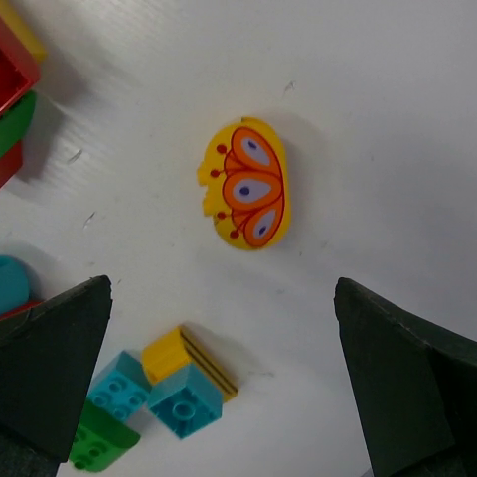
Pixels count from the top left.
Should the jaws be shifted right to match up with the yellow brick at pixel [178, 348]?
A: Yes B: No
B
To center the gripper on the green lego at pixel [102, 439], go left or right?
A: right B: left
B
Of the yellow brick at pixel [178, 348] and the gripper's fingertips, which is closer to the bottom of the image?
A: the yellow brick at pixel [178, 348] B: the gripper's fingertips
A
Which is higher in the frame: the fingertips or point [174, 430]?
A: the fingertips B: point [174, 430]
A
